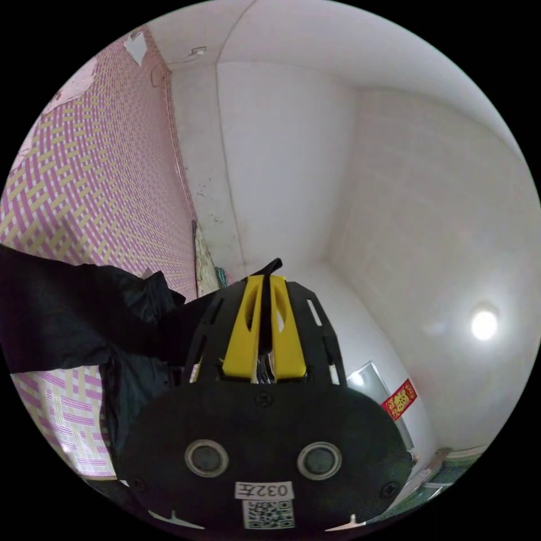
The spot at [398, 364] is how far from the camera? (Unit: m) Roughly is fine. About 1.7 m
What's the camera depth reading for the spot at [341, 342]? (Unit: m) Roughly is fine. About 2.0 m
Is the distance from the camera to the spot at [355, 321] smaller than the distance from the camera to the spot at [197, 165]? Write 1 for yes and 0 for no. 0
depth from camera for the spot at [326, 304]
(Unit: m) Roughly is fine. About 2.3 m
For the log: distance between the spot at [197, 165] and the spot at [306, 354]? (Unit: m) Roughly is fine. About 1.6 m
